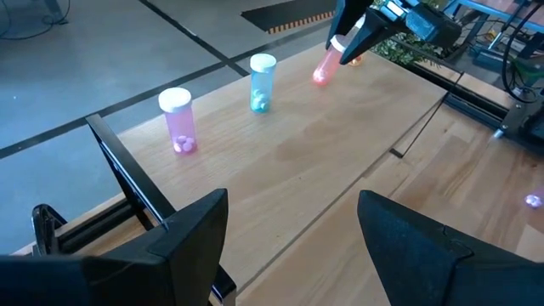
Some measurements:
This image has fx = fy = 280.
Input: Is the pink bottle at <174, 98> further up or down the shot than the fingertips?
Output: In the shot, the pink bottle at <174, 98> appears further up.
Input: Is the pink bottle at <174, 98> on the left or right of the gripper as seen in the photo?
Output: That's left.
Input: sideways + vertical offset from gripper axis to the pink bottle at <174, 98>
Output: You'd move 9.3 cm left and 2.2 cm up.
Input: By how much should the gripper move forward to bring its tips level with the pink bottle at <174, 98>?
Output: The pink bottle at <174, 98>: 13.4 cm.
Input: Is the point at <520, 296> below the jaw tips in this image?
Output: Yes.
